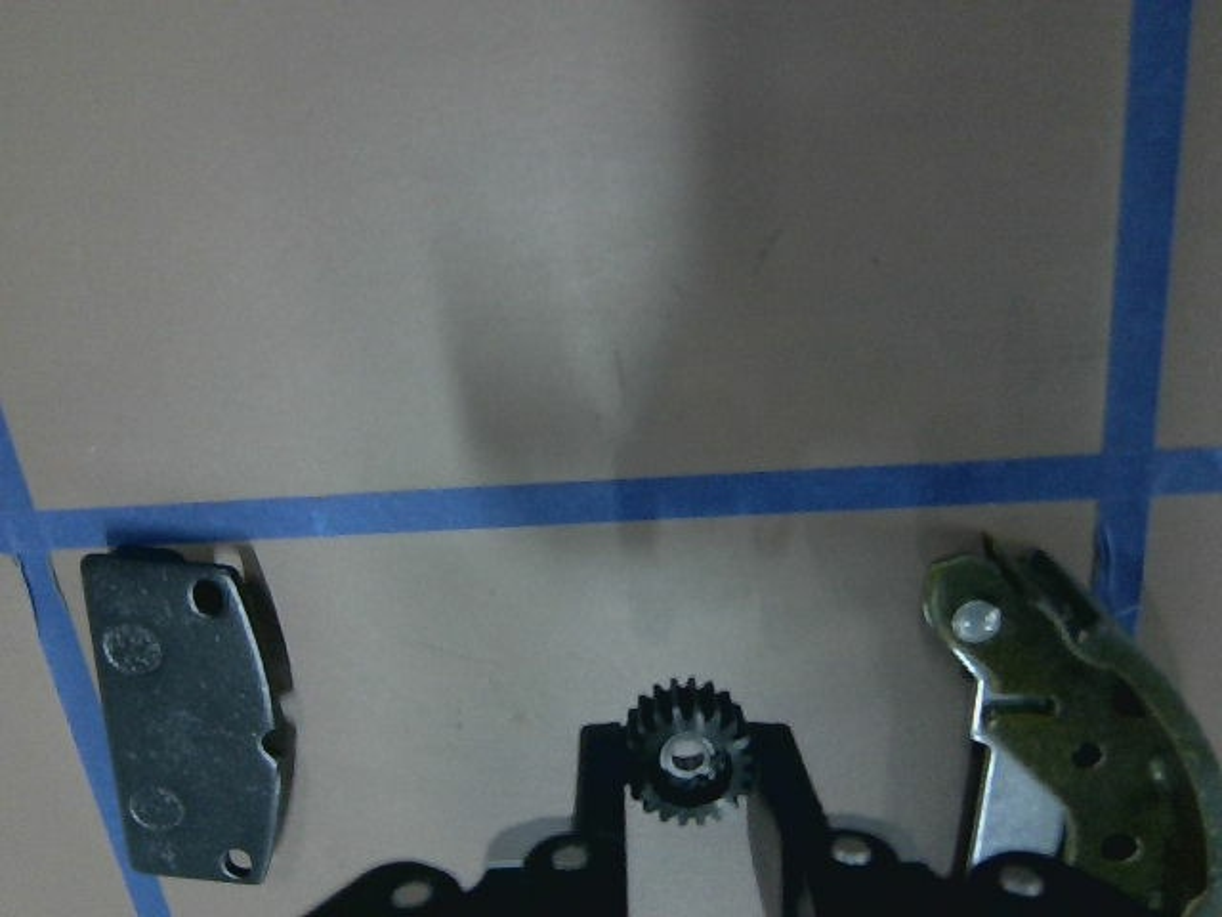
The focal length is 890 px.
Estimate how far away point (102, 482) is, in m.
0.193
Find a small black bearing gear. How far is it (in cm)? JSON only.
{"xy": [690, 740], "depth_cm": 14.7}
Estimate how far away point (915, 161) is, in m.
0.160
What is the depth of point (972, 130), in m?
0.158
